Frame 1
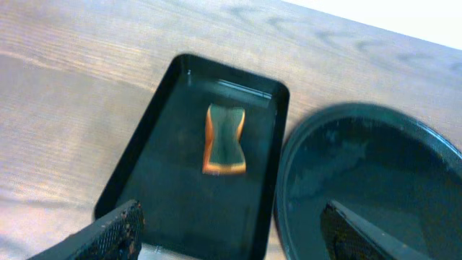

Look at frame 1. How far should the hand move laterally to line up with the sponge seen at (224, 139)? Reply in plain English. 0.010 m left, approximately.
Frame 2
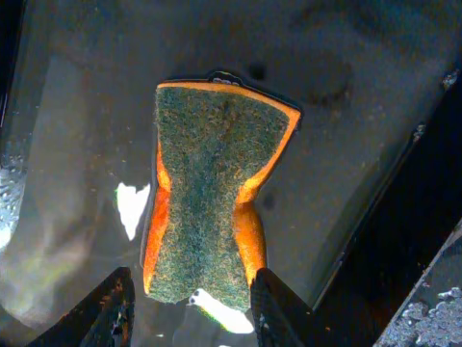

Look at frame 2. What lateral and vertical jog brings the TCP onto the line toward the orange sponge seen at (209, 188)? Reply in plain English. 0.007 m right and 0.016 m up.
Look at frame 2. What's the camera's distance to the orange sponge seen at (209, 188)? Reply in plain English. 0.117 m from the camera.
